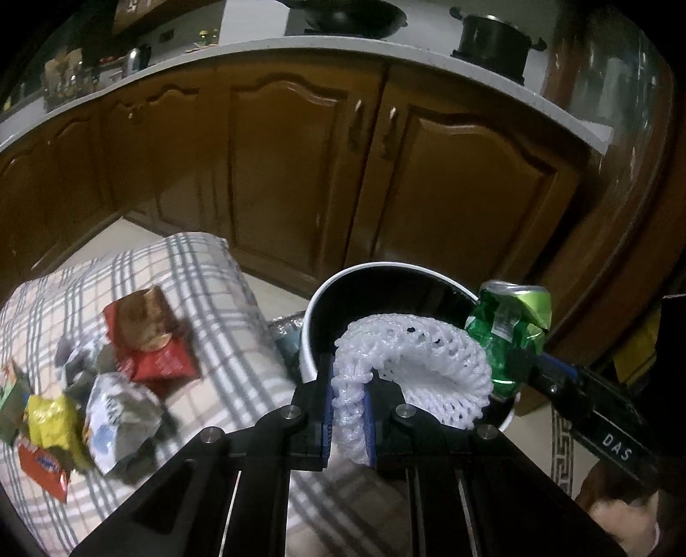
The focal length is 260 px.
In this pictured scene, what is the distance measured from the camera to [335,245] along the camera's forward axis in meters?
0.648

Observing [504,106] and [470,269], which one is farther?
[470,269]

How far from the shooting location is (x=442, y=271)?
559mm

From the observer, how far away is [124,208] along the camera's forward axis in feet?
3.091

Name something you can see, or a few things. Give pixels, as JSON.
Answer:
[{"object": "white foam fruit net", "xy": [412, 369]}, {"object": "plaid cloth", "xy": [223, 291]}, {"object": "white-rimmed bin", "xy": [317, 309]}]

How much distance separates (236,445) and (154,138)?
989 millimetres

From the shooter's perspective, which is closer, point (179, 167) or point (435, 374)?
point (435, 374)

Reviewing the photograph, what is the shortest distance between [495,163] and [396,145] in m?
0.185

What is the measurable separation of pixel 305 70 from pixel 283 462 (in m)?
0.589

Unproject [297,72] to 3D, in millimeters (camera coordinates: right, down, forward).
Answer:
(-98, -432, 407)

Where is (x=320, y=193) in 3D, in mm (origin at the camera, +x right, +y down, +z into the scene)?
(-57, -210, 573)

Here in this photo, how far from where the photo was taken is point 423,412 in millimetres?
76

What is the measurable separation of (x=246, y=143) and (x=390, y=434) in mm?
670

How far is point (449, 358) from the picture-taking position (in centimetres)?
11.1

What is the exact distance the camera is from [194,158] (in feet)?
2.056

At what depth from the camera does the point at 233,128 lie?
533 mm

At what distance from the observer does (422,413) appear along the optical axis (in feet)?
0.247
